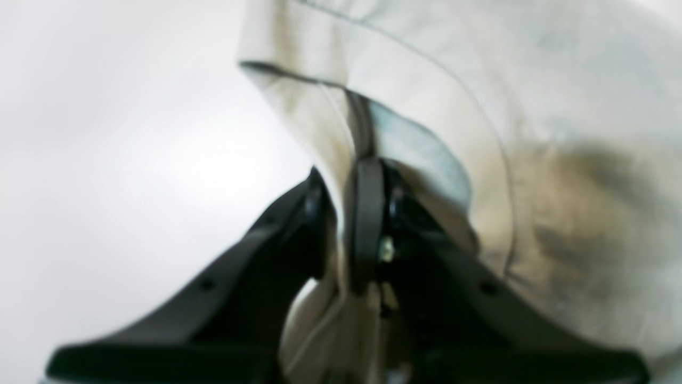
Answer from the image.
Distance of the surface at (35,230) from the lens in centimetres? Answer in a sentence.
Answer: That's 13 centimetres.
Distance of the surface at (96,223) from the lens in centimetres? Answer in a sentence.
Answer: That's 13 centimetres.
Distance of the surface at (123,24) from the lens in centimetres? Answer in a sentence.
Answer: That's 12 centimetres.
